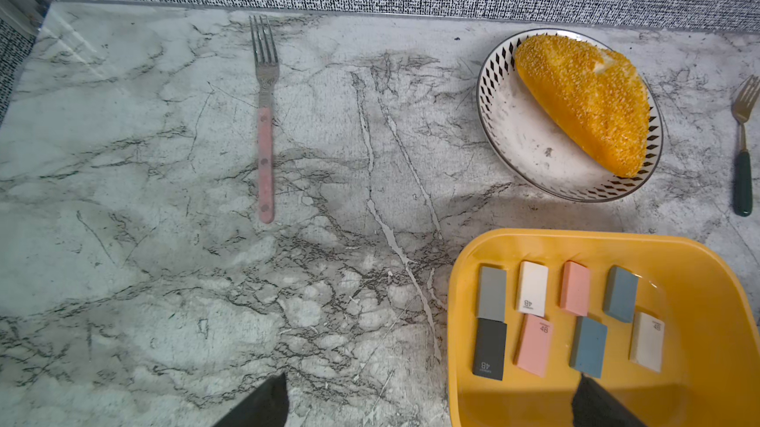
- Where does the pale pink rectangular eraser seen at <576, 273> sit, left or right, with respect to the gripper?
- right
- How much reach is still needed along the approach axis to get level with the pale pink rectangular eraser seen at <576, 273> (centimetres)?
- about 16.4 cm
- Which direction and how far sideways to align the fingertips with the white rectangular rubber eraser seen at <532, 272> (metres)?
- right: 0.101 m
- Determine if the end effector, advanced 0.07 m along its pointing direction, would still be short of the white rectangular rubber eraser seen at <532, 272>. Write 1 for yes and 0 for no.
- 1
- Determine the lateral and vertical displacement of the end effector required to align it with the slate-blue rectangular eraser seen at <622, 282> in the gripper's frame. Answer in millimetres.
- right: 189 mm, down: 83 mm
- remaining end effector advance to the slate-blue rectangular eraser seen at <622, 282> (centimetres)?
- about 16.3 cm
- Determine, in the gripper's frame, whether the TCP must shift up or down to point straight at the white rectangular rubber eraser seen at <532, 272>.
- down
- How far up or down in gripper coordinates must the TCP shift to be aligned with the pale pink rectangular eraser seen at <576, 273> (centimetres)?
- down: 7.3 cm
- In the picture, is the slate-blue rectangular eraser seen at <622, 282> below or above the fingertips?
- above
